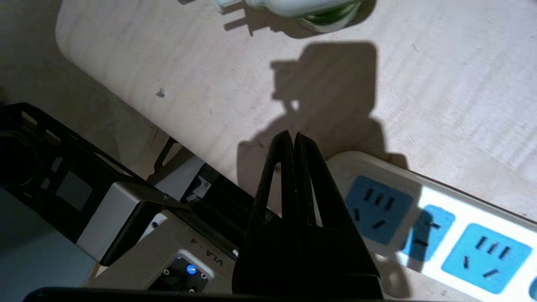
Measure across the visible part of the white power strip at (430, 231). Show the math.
Physical size ≈ 5.1 cm
Edges: (415, 269), (448, 187)
Size in the image = √((448 - 415)² + (269 - 187)²) = 88 px
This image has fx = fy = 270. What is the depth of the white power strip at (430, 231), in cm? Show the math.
Distance from the camera = focal length × physical size / size in the image = 270 × 5.1 / 88 = 15.6 cm
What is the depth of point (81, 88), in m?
1.13
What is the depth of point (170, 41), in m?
0.20
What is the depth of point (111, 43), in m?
0.22
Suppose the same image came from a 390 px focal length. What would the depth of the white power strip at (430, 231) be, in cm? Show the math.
Distance from the camera = focal length × physical size / size in the image = 390 × 5.1 / 88 = 22.6 cm
